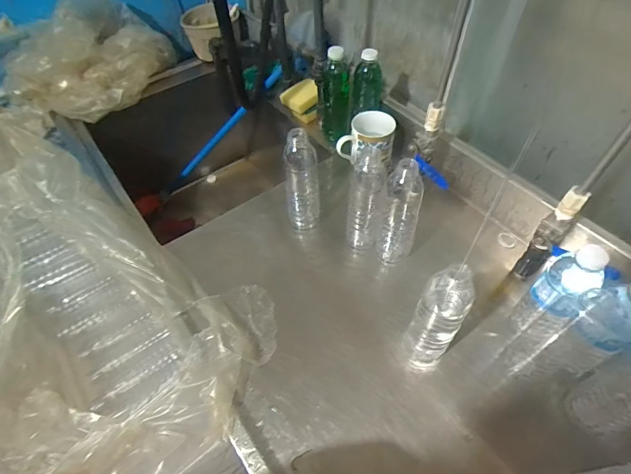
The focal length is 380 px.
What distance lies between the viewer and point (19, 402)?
61.0 cm

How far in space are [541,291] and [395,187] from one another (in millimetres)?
243

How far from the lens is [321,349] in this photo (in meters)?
0.620

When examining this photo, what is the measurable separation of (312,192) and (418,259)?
0.229 meters

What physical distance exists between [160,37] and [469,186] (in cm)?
98.1

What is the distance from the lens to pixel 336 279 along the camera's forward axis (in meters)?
0.715

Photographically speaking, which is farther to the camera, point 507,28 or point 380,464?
point 507,28

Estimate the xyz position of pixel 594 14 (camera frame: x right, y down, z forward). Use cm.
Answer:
(51.0, -40.6, 69.4)

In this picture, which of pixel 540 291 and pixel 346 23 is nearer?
pixel 540 291

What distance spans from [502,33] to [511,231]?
34.9 cm

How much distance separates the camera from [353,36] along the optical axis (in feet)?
3.262

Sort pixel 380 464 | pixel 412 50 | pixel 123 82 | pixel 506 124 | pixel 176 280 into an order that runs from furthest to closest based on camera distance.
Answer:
pixel 123 82 → pixel 412 50 → pixel 506 124 → pixel 176 280 → pixel 380 464

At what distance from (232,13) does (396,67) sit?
1.691ft

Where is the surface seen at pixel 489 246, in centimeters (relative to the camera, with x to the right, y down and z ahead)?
(32.2, 1.7, 70.5)

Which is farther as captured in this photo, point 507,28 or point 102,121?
point 102,121

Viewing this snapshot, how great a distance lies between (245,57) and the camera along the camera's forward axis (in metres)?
1.015

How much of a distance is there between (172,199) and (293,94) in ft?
1.692

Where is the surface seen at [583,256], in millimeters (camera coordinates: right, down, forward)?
(312, 22, 442)

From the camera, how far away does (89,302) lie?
0.867 m

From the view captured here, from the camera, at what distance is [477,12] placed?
0.665 meters

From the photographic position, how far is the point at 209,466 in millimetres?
515

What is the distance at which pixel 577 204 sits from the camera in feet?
1.660

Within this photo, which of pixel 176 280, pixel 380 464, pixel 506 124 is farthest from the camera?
pixel 506 124
